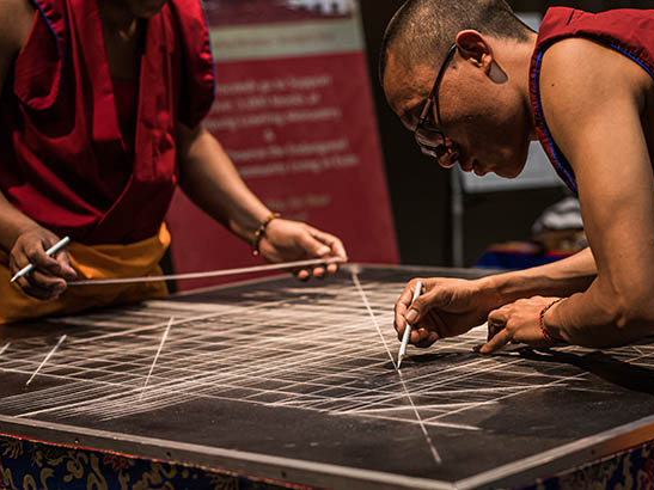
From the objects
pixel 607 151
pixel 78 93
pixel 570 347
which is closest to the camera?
pixel 607 151

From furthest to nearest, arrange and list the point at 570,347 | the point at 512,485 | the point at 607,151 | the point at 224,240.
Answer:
1. the point at 224,240
2. the point at 570,347
3. the point at 607,151
4. the point at 512,485

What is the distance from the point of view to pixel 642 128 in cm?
157

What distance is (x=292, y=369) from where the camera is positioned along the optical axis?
6.09ft

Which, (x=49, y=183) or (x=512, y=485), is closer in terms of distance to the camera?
(x=512, y=485)

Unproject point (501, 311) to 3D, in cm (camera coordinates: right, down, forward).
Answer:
(32, 12, 190)

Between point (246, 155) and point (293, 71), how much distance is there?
504 millimetres

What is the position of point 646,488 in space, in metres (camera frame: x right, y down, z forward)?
(0.43, 0.33, 1.39)

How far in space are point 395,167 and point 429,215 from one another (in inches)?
17.2

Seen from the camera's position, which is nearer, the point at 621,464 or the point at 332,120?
the point at 621,464

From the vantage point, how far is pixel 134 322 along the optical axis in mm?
2503

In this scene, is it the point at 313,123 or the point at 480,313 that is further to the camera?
the point at 313,123

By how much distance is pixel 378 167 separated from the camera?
5.49 metres

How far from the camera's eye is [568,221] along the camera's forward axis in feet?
14.7

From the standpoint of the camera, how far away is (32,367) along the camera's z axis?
202 cm

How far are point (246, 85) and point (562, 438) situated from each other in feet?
13.2

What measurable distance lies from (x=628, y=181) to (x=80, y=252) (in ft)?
4.90

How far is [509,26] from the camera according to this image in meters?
1.76

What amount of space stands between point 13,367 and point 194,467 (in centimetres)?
80

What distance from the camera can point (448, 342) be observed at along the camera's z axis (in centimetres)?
208

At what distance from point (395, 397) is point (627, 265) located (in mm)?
402

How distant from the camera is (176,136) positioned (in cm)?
288

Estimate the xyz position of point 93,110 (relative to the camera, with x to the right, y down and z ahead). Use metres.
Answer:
(-0.55, -0.32, 2.51)
